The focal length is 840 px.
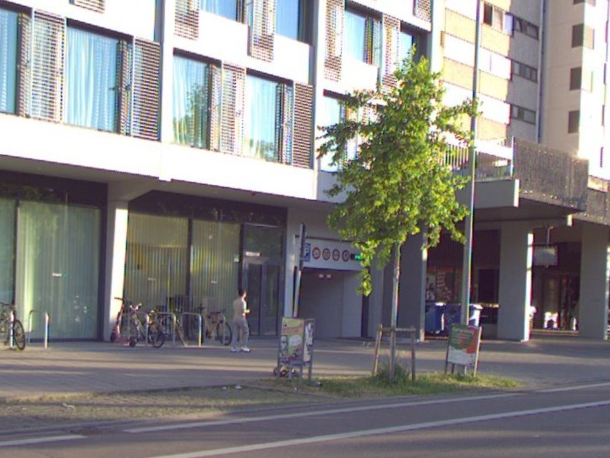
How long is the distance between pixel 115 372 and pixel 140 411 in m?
3.73

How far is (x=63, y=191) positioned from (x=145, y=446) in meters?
13.7

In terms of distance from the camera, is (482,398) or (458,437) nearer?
(458,437)

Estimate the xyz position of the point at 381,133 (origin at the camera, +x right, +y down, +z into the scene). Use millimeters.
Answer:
(1461, -1798, 17216)

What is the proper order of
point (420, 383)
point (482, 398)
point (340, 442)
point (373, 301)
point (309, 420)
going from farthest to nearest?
point (373, 301) → point (420, 383) → point (482, 398) → point (309, 420) → point (340, 442)

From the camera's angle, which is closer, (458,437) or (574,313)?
(458,437)

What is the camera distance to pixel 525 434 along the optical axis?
428 inches

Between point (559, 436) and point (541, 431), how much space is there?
0.44 meters

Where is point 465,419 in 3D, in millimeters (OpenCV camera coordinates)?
(2285, 2650, 12362)

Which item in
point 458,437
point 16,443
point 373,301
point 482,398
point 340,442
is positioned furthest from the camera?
point 373,301

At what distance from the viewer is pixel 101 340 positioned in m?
21.6

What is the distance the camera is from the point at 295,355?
621 inches

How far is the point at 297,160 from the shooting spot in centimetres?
2496

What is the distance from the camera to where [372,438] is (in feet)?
33.3

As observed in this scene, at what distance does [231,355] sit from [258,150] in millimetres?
6769

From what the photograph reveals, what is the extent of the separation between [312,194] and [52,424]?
1566 cm

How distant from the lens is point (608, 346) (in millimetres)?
32452

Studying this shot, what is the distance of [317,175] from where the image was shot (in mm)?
25364

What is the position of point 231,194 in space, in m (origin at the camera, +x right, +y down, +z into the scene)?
(-2.25, -1.00, 25.26)

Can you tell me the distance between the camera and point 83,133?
63.6ft

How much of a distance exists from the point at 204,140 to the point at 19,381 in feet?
36.3

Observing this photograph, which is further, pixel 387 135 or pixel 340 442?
pixel 387 135

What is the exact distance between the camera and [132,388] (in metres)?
13.5
